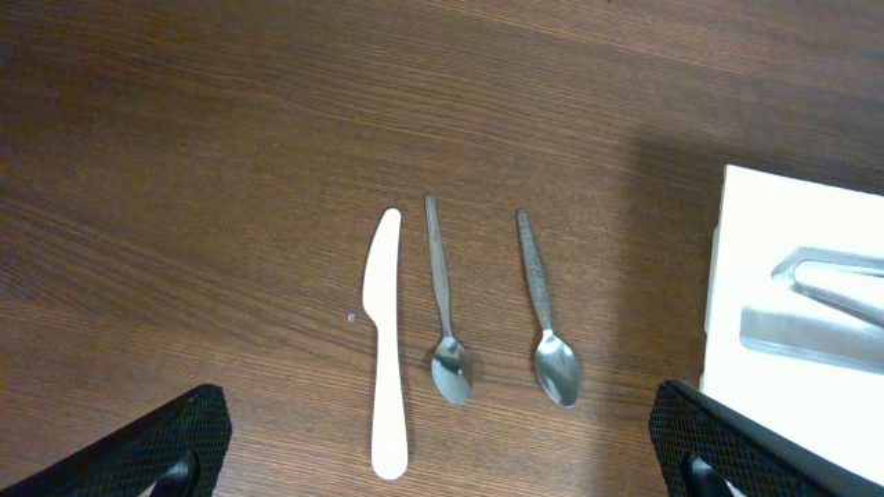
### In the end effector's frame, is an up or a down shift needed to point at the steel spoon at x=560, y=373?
down

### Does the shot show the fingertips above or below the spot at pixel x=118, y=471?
above

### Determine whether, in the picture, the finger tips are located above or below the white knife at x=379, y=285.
below

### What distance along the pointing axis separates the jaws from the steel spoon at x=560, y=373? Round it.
approx. 6 inches

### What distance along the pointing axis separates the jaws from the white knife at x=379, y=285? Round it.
approx. 8 inches

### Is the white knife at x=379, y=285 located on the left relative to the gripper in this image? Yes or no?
yes

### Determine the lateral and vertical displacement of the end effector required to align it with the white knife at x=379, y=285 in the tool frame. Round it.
left: 2 inches and down: 3 inches

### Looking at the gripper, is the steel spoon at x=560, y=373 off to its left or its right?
right

